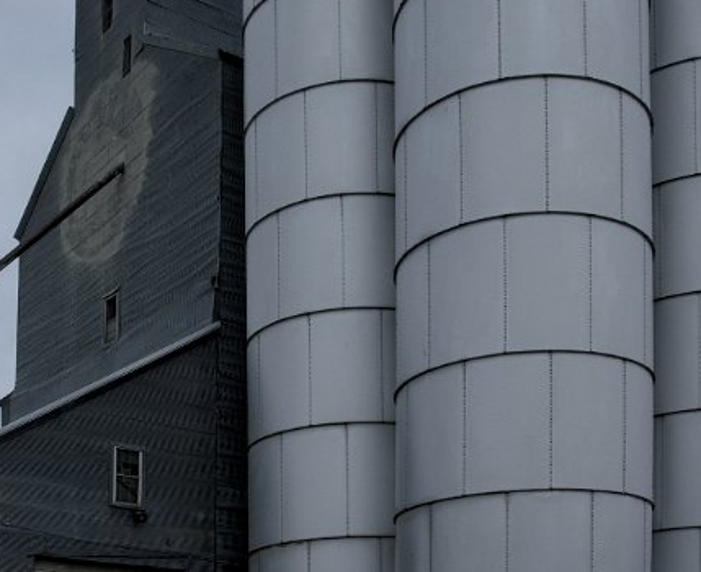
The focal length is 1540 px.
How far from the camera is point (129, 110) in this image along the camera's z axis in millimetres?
40317

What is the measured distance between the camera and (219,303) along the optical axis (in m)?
35.6

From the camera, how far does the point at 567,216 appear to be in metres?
28.2

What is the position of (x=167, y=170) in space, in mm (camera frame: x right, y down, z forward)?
(-4596, -2894, 38344)

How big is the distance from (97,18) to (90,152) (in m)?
4.08

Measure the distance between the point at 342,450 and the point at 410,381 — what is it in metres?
3.22

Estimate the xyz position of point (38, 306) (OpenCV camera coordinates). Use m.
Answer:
(-9.03, 0.60, 44.07)

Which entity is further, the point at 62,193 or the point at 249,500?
the point at 62,193

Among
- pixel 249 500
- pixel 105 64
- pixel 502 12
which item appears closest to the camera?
pixel 502 12

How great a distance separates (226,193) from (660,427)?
11474 mm

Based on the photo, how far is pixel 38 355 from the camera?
43972 mm

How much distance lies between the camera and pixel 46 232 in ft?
137

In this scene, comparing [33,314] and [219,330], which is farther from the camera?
[33,314]

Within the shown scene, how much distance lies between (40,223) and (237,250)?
37.3 ft

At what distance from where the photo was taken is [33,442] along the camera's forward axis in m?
31.5

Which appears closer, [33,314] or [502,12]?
[502,12]

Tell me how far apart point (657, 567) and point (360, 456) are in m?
6.29

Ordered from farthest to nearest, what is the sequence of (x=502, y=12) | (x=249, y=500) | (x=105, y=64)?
1. (x=105, y=64)
2. (x=249, y=500)
3. (x=502, y=12)

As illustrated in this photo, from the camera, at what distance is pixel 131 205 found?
39462mm

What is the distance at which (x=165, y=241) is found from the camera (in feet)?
124

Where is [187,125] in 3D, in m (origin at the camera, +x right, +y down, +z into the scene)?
(-4.06, -4.00, 37.93)

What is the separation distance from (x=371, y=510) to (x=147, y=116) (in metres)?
13.1

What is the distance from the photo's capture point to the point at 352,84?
3356 centimetres
